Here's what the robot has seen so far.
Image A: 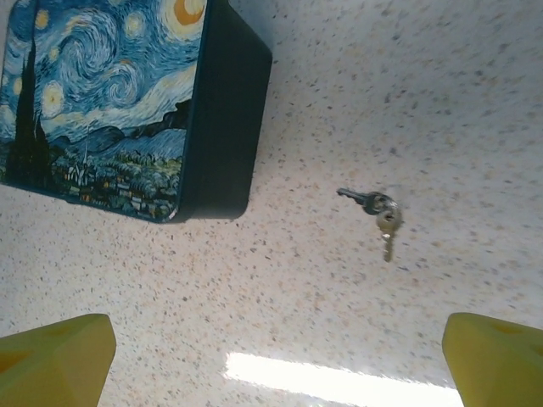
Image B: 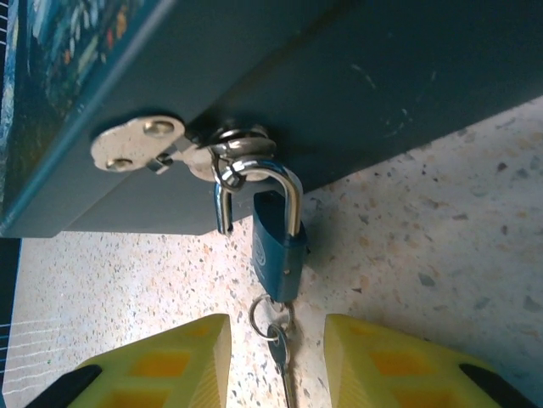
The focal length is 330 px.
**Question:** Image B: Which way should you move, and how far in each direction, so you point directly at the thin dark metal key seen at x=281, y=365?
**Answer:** 0.1 inches to the right, 1.0 inches down.

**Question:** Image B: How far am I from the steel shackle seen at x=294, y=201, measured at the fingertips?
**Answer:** About 1.6 inches.

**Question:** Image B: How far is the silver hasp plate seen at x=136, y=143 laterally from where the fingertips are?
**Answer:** 1.0 inches to the left.

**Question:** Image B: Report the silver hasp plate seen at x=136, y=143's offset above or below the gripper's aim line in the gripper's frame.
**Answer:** 2.2 inches up.

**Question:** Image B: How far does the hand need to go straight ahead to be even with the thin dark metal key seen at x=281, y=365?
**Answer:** About 0.3 inches.

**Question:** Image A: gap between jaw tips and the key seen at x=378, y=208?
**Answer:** About 4.9 inches.

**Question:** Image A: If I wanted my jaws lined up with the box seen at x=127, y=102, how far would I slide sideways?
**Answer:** 3.2 inches to the left.

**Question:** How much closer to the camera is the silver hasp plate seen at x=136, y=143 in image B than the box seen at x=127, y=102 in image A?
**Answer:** 4.9 inches.

